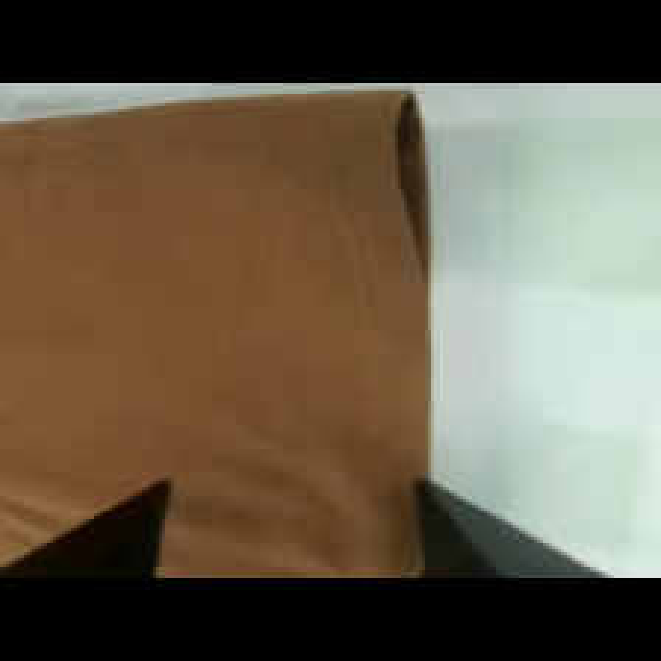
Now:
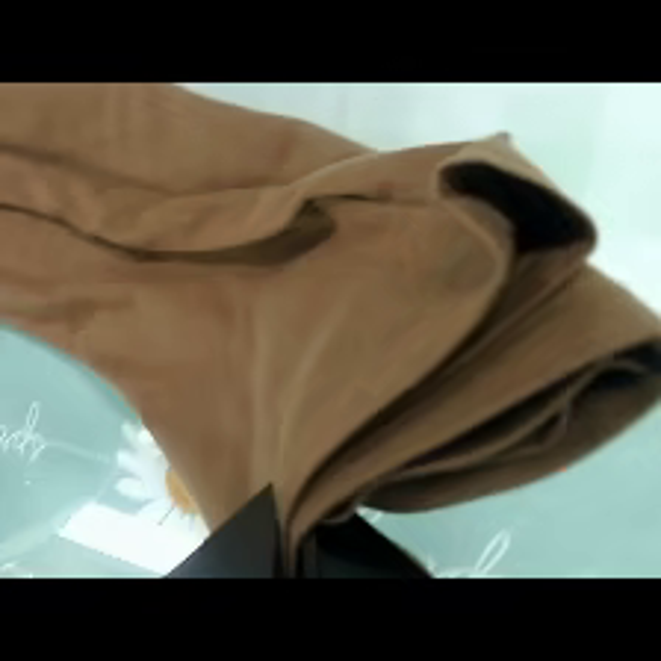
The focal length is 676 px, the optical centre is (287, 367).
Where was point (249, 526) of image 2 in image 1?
on the gripper
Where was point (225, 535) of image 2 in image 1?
on the gripper
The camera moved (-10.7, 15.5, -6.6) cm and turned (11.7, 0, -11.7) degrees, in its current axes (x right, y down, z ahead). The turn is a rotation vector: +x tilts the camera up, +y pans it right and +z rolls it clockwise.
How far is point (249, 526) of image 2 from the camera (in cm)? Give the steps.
Same point in image 1: it moves with the camera, so can't triangulate
Depth by eye ~ 15.7 cm
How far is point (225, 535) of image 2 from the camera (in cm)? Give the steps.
Same point in image 1: it moves with the camera, so can't triangulate
Depth by eye ~ 15.1 cm
